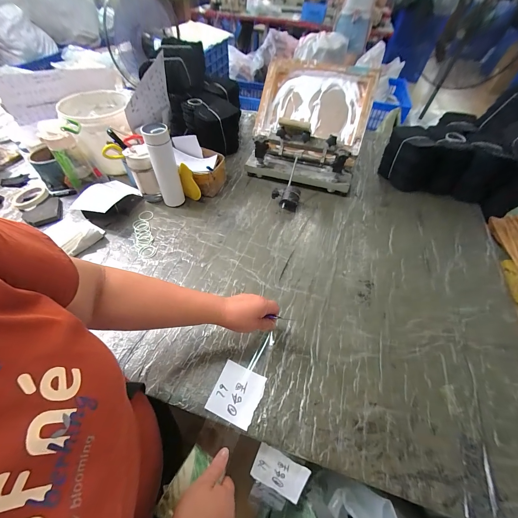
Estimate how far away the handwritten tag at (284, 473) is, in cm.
41.8
